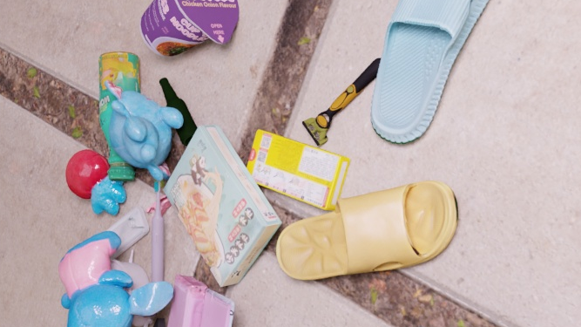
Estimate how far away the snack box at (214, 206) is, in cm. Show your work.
Opposite edges: (185, 149), (257, 260)
Actual span ~ 19.4 cm
Apparent span = sqrt((257 - 185)**2 + (260 - 149)**2) = 132 px
Focal length ~ 800 px
Depth = focal length * actual span / apparent span = 800 * 19.4 / 132 = 117.6 cm
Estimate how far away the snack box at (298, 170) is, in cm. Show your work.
Opposite edges: (250, 154), (342, 186)
Actual span ~ 13.6 cm
Apparent span = sqrt((342 - 250)**2 + (186 - 154)**2) = 97 px
Depth = focal length * actual span / apparent span = 800 * 13.6 / 97 = 112.2 cm
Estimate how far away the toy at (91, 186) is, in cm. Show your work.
Opposite edges: (68, 160), (119, 208)
Actual span ~ 12.0 cm
Apparent span = sqrt((119 - 68)**2 + (208 - 160)**2) = 70 px
Depth = focal length * actual span / apparent span = 800 * 12.0 / 70 = 137.1 cm
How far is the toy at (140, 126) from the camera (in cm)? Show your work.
Opposite edges: (111, 102), (183, 125)
Actual span ~ 11.3 cm
Apparent span = sqrt((183 - 111)**2 + (125 - 102)**2) = 76 px
Depth = focal length * actual span / apparent span = 800 * 11.3 / 76 = 118.9 cm
